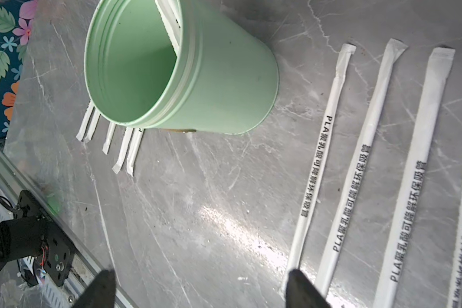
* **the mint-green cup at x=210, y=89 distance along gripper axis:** 5.3 in
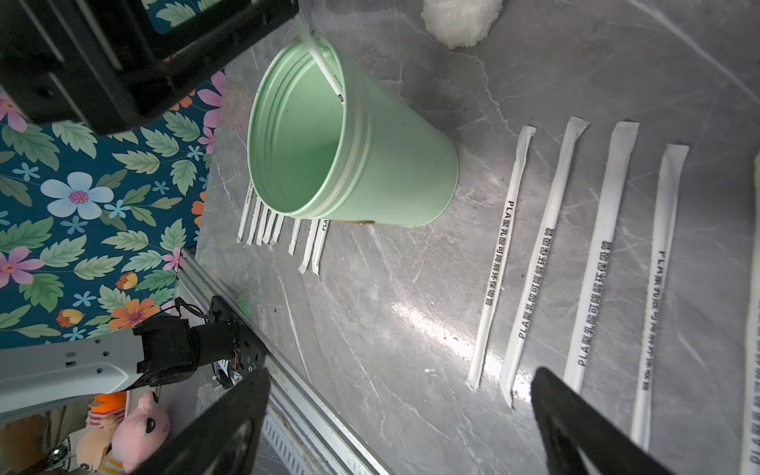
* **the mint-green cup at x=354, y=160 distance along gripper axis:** 3.5 in
